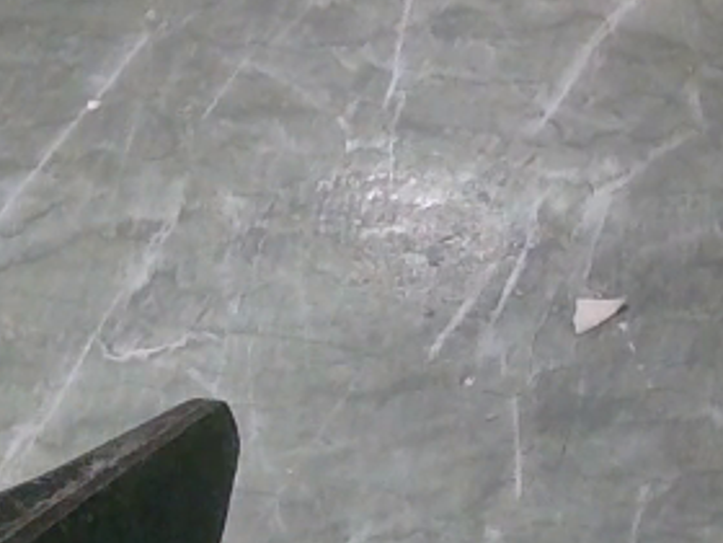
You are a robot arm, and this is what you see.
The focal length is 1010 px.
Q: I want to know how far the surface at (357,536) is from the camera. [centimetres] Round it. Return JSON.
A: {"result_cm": 20}
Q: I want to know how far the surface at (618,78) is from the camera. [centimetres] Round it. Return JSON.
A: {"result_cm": 22}
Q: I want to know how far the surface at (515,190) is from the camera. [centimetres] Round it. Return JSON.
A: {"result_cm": 22}
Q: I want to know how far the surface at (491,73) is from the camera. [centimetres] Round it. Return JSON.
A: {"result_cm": 23}
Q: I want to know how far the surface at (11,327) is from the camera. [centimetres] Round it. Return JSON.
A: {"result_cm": 23}
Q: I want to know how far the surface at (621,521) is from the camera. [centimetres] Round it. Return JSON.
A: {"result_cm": 19}
